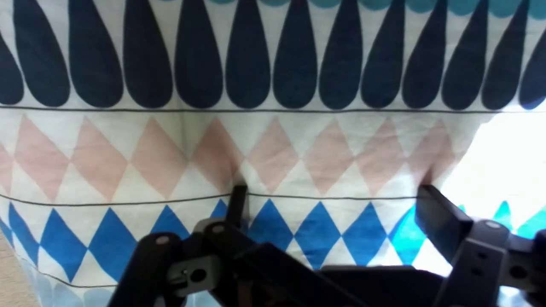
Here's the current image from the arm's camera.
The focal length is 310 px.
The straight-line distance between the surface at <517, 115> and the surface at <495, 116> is 1.1cm.
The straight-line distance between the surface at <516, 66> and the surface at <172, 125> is 15.1cm.
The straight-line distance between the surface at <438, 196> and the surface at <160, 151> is 12.9cm.
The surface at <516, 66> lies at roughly 13.3cm from the camera.
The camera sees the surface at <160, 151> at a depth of 14.5cm.
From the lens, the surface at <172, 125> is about 14.2cm away.
